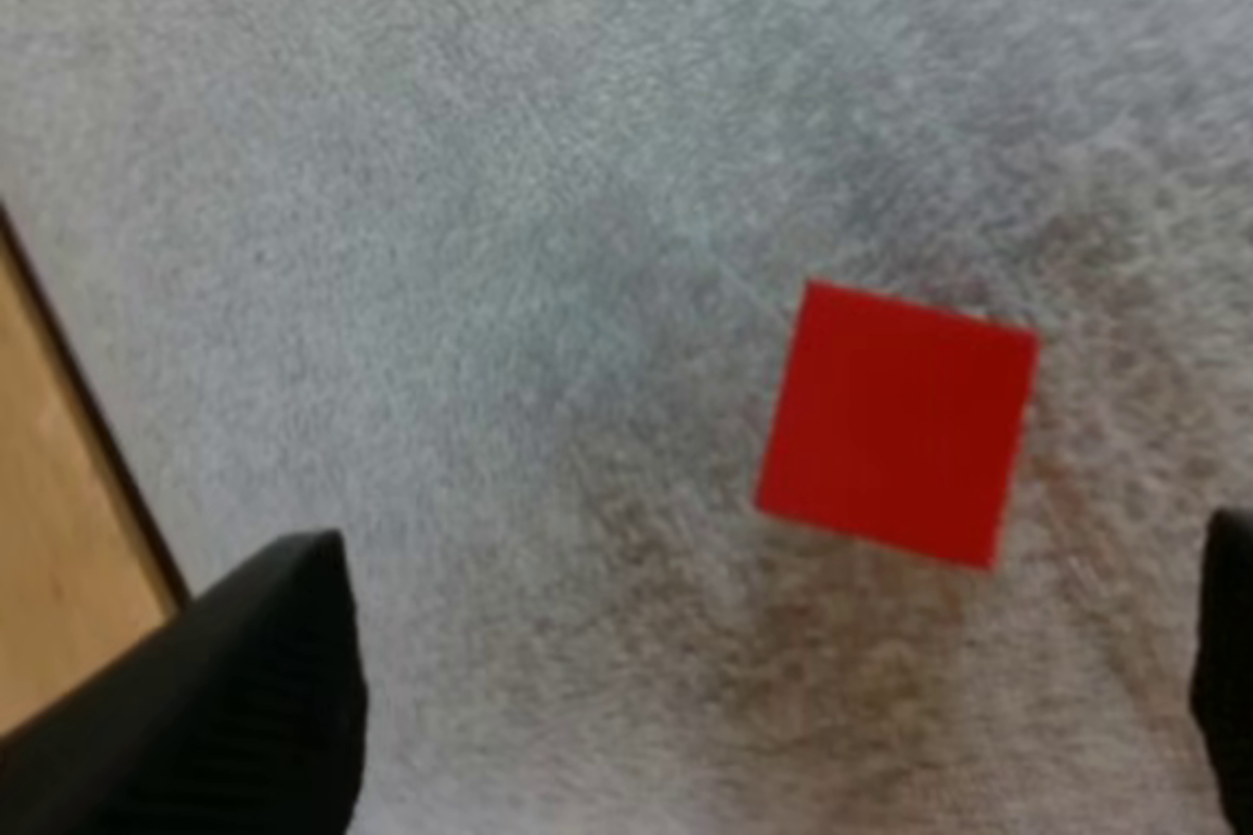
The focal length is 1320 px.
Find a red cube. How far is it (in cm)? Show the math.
Location: (894, 419)
Edges: (779, 396), (1017, 452)
Apparent size = sqrt((1017 - 779)^2 + (452 - 396)^2) = 244 px
True size ≈ 3.8 cm
Distance from the camera = focal length * true size / apparent size = 1320 * 3.8 / 244 = 20.6 cm
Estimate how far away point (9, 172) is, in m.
0.27
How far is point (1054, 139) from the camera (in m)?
0.25
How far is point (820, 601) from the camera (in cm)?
24.5
